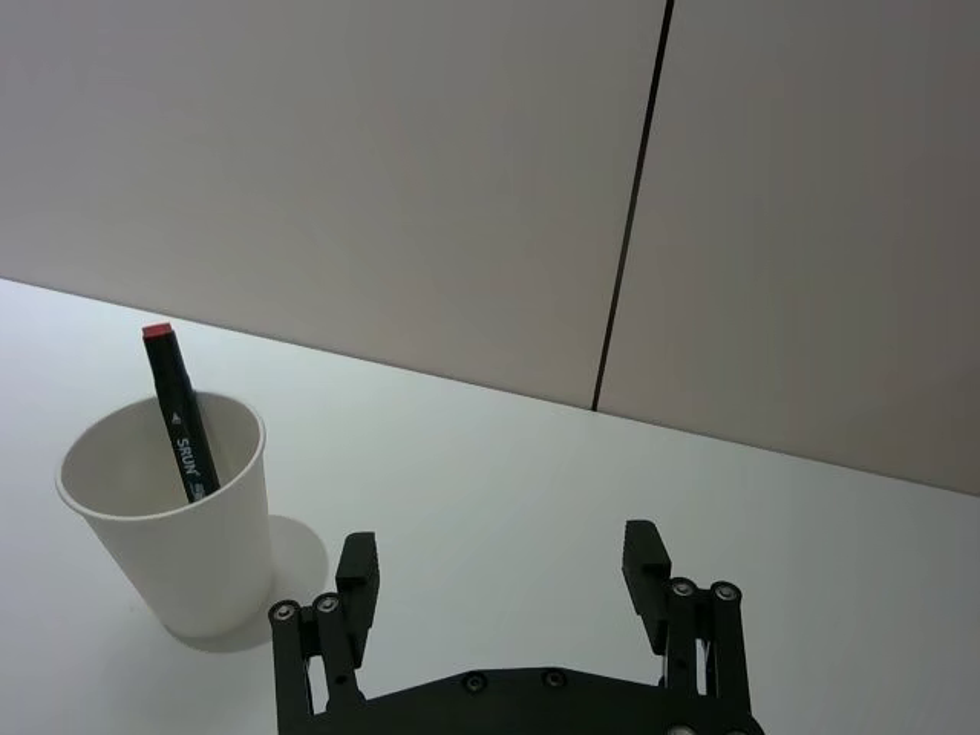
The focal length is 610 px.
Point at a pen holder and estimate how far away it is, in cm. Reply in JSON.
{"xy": [195, 559], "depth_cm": 27.6}
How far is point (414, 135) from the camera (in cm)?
41.6
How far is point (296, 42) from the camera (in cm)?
40.2
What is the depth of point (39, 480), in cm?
41.8
